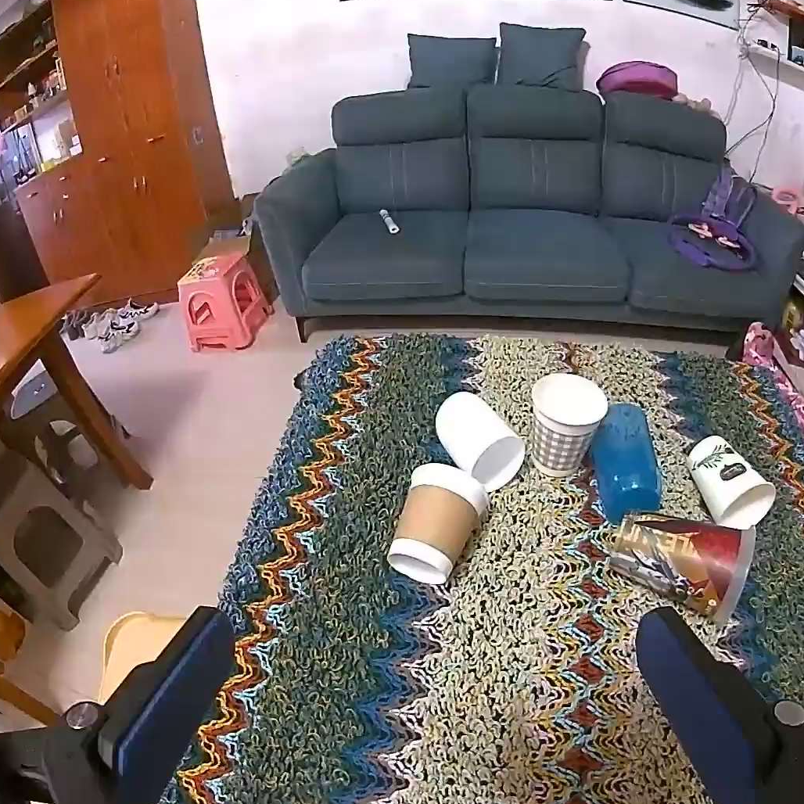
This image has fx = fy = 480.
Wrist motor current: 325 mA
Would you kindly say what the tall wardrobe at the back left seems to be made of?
It seems to be made of reddish-brown wood.

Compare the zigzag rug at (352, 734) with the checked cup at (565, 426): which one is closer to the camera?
The zigzag rug

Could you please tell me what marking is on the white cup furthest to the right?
Green leaves and a dark label

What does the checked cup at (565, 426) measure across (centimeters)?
About 6.0 cm

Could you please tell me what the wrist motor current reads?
325 mA

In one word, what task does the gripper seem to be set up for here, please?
Tidying

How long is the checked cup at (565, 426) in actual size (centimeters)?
About 9.9 cm

